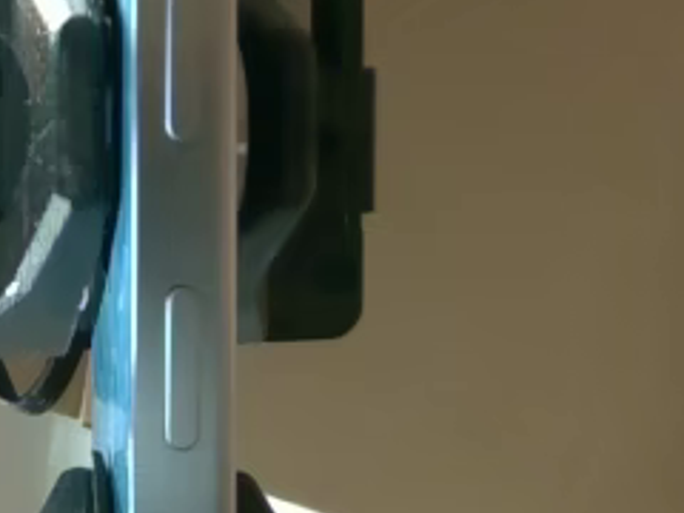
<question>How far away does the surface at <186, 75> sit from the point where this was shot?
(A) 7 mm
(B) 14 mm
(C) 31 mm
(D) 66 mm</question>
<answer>(D) 66 mm</answer>
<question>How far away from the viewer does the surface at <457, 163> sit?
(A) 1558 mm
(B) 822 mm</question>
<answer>(B) 822 mm</answer>
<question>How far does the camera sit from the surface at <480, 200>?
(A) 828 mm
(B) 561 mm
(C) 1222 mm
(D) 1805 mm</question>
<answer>(A) 828 mm</answer>
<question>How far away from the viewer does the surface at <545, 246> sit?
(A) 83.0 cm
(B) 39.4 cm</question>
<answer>(A) 83.0 cm</answer>
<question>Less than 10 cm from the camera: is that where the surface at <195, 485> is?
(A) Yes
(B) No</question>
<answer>(A) Yes</answer>
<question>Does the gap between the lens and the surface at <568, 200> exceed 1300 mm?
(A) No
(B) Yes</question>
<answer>(A) No</answer>
